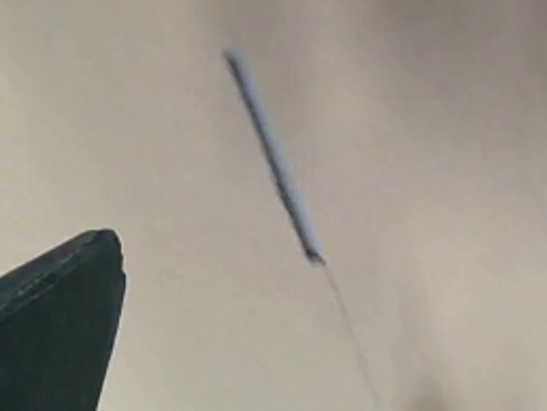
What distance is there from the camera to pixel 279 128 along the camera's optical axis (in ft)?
0.70

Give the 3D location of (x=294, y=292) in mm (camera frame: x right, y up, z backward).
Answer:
(6, -24, -235)

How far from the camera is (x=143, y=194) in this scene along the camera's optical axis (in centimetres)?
23.5

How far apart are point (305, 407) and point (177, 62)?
109mm

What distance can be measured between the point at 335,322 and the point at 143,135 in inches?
2.88

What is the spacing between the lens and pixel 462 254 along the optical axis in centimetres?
21.3

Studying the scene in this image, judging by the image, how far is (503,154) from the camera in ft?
0.65

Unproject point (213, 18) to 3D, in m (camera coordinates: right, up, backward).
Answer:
(-0.014, 0.046, -0.204)

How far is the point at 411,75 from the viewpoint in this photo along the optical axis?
19.5 centimetres

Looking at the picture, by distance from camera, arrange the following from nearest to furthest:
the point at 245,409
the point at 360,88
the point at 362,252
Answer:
the point at 360,88
the point at 362,252
the point at 245,409

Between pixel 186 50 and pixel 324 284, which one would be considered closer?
pixel 186 50

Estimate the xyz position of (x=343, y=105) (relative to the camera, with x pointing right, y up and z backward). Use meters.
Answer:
(0.017, 0.025, -0.204)

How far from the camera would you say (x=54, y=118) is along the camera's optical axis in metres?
0.23

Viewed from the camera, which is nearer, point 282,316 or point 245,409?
point 282,316

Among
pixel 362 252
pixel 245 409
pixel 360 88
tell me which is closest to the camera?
pixel 360 88

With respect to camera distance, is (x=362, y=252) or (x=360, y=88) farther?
(x=362, y=252)

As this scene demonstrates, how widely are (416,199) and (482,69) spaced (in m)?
0.04

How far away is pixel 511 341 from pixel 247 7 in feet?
0.36

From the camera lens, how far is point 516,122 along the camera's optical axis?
192mm

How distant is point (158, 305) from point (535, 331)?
0.353 ft

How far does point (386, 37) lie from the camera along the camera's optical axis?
192 mm

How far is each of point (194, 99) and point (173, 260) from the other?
0.166 feet

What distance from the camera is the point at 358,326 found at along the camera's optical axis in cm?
23.3
